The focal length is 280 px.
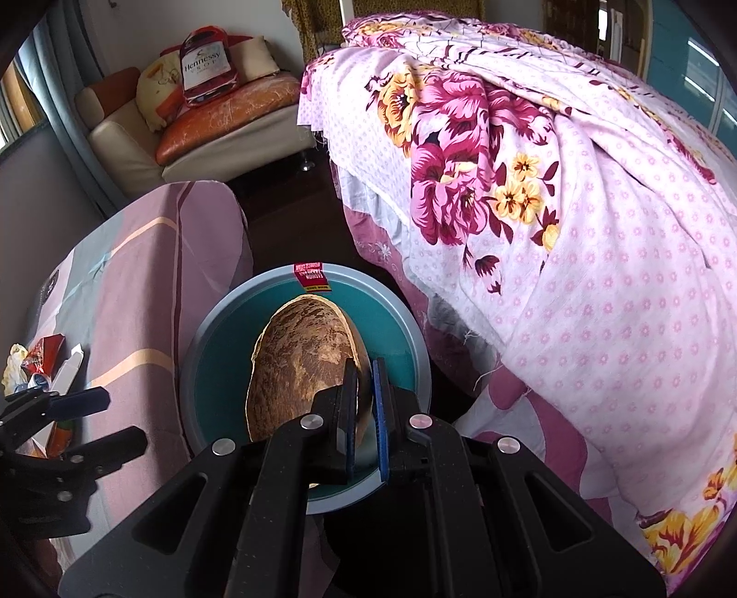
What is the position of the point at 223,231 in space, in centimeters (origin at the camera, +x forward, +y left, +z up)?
(46.9, 26.1, 12.1)

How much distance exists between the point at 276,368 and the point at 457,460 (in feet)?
0.470

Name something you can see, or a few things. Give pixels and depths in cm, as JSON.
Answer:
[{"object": "brown bowl", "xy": [300, 364], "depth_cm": 17.8}]

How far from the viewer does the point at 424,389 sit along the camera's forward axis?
0.205 meters

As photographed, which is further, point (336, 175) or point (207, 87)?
point (207, 87)

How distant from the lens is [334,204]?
41.79 inches

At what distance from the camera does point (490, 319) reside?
0.197 metres

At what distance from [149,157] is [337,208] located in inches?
31.82

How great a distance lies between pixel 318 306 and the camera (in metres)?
0.160

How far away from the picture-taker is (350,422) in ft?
0.263

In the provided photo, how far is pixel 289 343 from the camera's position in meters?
0.179

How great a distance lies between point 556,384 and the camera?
0.134 metres

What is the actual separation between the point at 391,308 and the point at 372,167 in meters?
0.215

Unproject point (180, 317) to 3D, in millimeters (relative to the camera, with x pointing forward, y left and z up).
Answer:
(264, 202, -22)

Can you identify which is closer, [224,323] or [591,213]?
[591,213]

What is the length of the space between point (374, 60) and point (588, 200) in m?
0.383

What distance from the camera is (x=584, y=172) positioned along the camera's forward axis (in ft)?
0.411

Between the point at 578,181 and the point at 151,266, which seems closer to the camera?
the point at 578,181
